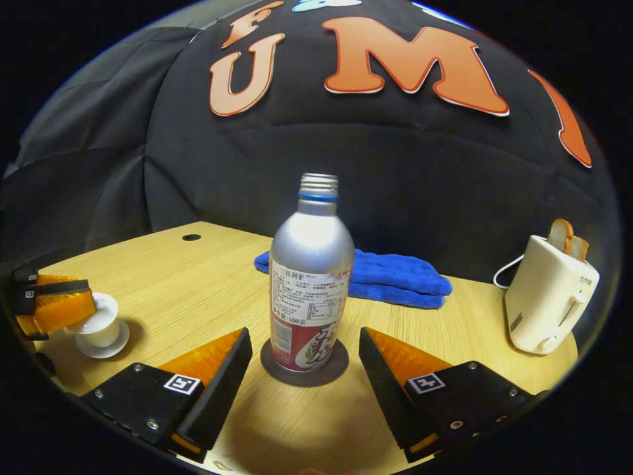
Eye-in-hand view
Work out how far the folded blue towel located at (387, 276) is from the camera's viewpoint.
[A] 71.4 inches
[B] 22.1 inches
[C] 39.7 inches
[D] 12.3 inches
[D] 12.3 inches
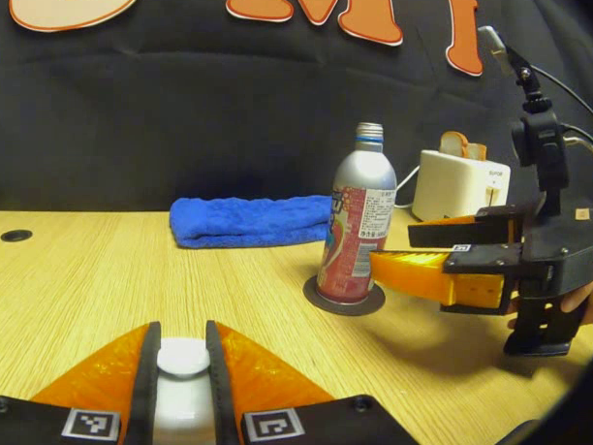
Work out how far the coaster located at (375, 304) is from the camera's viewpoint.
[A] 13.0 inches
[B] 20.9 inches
[A] 13.0 inches
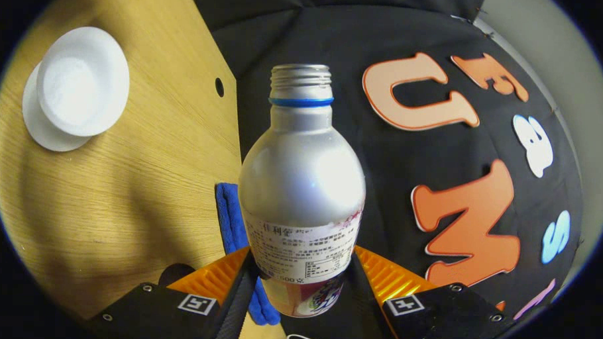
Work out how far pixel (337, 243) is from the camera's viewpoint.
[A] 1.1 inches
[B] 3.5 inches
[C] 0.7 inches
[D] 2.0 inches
[B] 3.5 inches
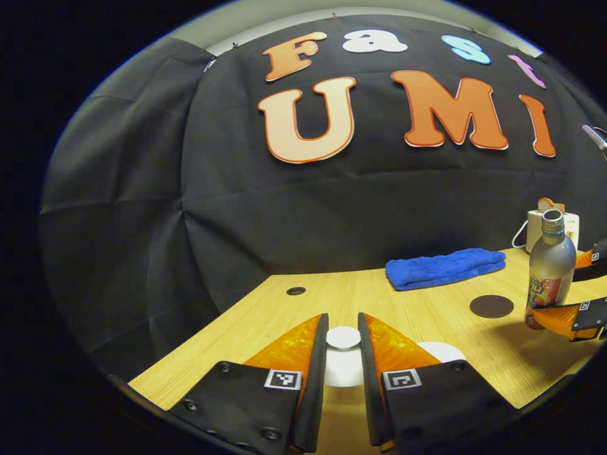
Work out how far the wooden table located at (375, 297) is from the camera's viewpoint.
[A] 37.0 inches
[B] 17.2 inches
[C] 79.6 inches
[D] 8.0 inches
[B] 17.2 inches
